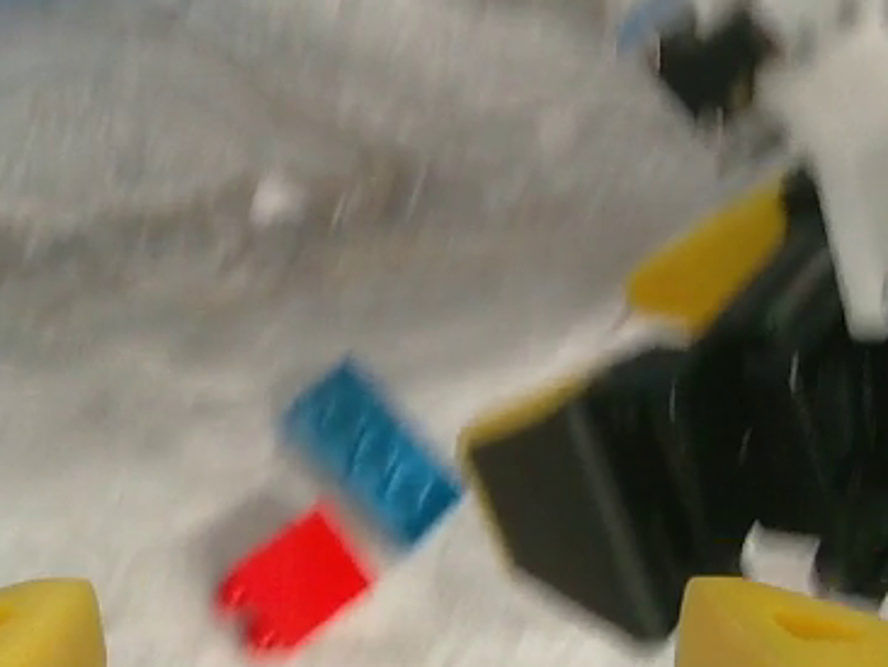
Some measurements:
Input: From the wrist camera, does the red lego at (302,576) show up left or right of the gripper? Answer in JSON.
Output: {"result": "left"}
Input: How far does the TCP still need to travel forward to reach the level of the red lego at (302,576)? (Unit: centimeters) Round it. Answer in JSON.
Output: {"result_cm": 16}
